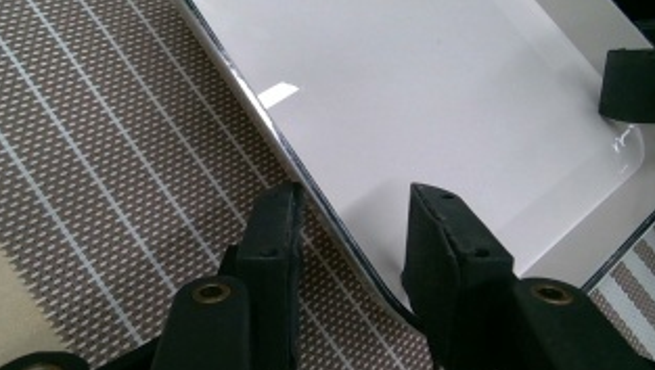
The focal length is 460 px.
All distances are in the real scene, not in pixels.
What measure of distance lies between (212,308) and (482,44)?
5.95 inches

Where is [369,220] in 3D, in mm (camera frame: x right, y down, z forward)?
(11, 10, 123)

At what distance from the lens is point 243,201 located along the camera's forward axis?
128mm

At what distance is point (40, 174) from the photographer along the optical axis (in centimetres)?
10.8

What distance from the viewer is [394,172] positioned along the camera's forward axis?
0.13 metres

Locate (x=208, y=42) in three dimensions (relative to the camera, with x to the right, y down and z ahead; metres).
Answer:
(-0.027, -0.032, 0.102)

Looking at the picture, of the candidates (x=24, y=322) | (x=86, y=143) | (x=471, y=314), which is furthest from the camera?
(x=86, y=143)

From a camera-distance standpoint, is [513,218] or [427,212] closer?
[427,212]

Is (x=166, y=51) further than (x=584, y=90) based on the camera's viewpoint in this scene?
No

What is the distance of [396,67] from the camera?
6.11 inches

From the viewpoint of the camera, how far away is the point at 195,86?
0.14 metres

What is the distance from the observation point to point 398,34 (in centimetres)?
16.3

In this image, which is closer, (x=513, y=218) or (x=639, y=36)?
(x=513, y=218)

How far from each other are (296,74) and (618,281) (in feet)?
0.49

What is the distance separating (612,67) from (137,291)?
16.3cm

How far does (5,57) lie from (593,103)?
197 millimetres

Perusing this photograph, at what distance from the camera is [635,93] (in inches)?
6.01

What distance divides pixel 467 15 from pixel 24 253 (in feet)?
0.54

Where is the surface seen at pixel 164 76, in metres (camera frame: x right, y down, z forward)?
(-0.048, -0.032, 0.134)

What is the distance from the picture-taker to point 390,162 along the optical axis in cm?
13.6

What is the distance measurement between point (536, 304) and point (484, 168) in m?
0.09

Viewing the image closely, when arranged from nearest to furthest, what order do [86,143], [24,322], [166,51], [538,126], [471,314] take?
1. [471,314]
2. [24,322]
3. [86,143]
4. [166,51]
5. [538,126]

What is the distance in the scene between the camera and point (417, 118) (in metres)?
0.15
